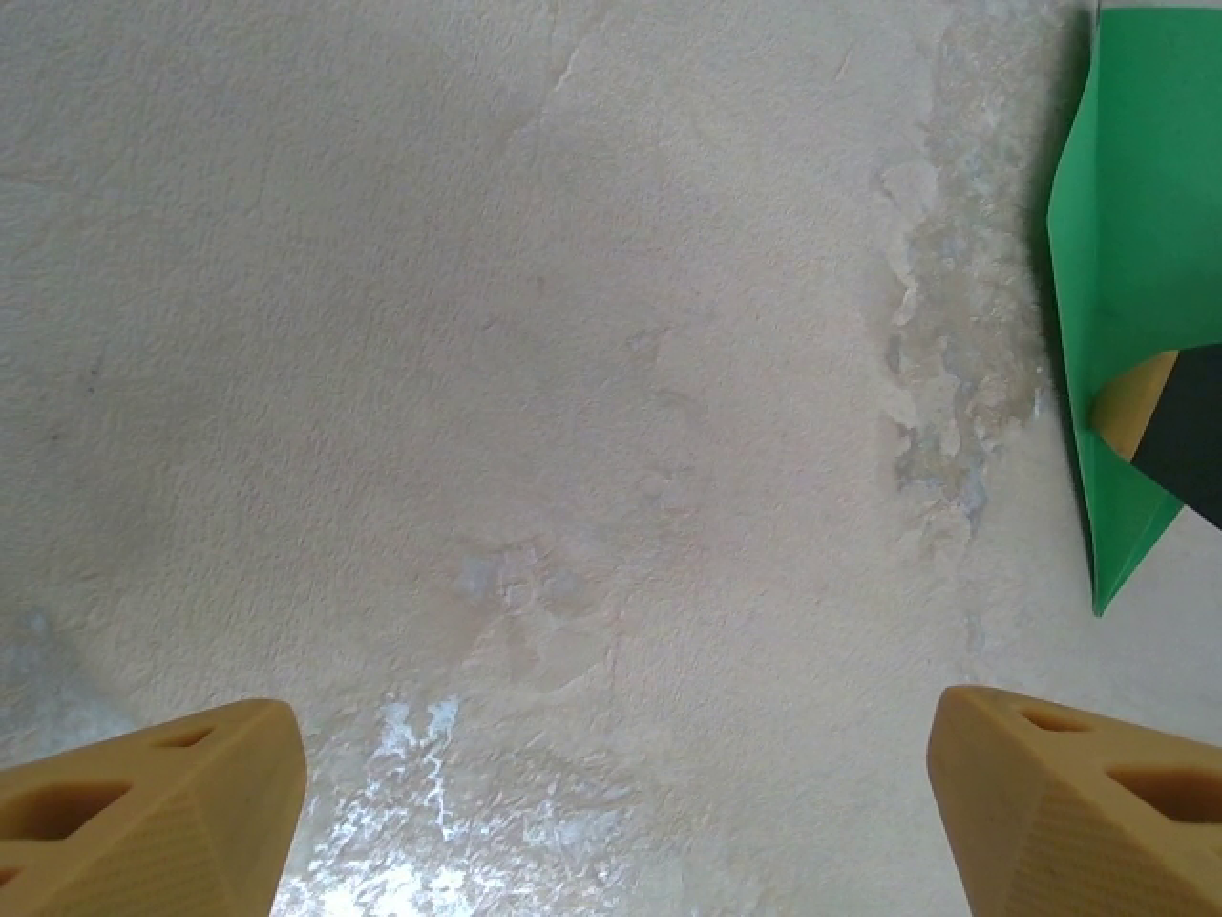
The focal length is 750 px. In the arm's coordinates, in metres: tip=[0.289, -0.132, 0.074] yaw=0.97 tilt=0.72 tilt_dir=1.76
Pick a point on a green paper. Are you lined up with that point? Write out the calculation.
Green paper: pixel (1135, 211)
Where the gripper would land if it went straight down: (448, 638)
Gap right in the image ≈ 0.229 m
Gap up in the image ≈ 0.121 m
Image right, in the arm's axes = (cos(yaw), sin(yaw)) = (cos(0.97), sin(0.97)) = (0.565, 0.825)
Image up, in the arm's axes = (-sin(yaw), cos(yaw)) = (-0.825, 0.565)
Move = gap right * image right + gap up * image up = 0.229 * (0.565, 0.825) + 0.121 * (-0.825, 0.565) = (0.030, 0.257) m
Target = tip + move = (0.289, -0.132) + (0.030, 0.257) = (0.319, 0.125) m
Length of the move = sqrt(0.030^2 + 0.257^2) = 0.259 m
Lined up (within 0.02 m)? 0.259 >= 0.02, so no
